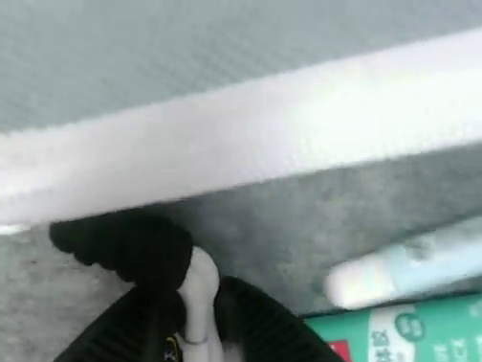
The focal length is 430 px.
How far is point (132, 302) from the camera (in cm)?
11.2
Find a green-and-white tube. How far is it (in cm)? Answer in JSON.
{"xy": [418, 345], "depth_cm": 11.8}
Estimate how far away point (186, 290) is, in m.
0.12
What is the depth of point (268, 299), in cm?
11.5
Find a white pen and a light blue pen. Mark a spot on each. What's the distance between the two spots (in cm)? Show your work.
White pen: pixel (191, 334), depth ≈ 12.0 cm
Light blue pen: pixel (438, 255), depth ≈ 9.9 cm
Offset in the image plane ≈ 6.2 cm
Depth offset = 12.0 − 9.9 = 2.1 cm
Distance = √(offset in the image plane² + depth offset²) = √(6.2² + 2.1²) = 6.5 cm
